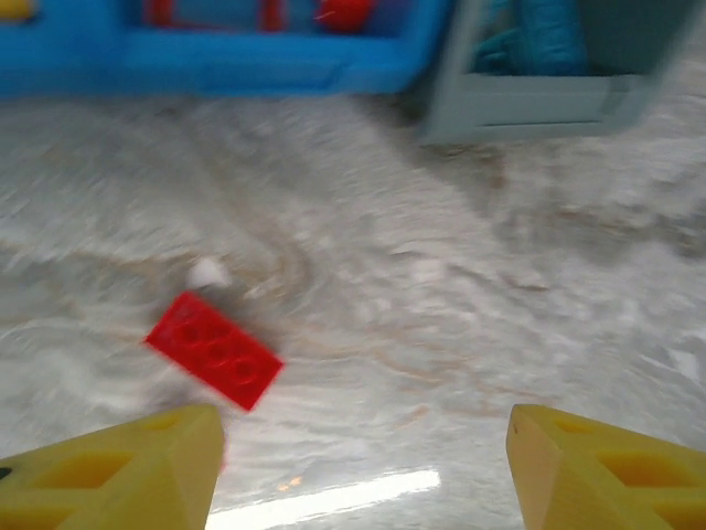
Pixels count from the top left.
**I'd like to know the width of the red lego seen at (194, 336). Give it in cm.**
3.1 centimetres

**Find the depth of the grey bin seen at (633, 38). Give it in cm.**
26.2 centimetres

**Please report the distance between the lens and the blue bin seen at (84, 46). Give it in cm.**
17.2 centimetres

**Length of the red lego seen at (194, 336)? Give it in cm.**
6.1 centimetres

